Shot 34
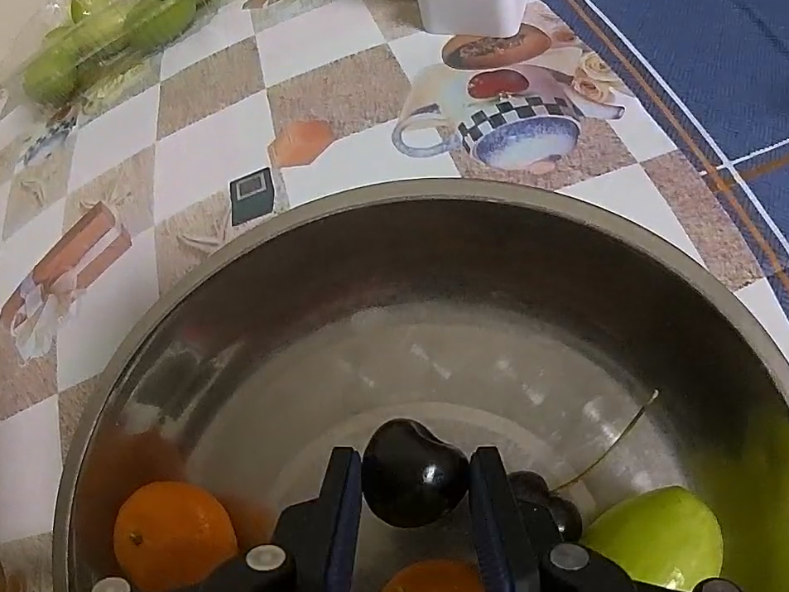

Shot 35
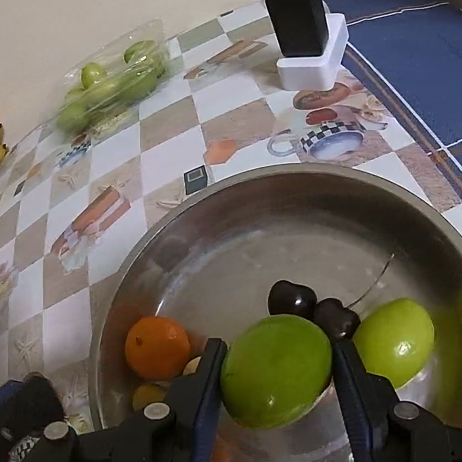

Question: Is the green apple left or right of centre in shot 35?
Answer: left

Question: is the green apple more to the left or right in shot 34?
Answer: right

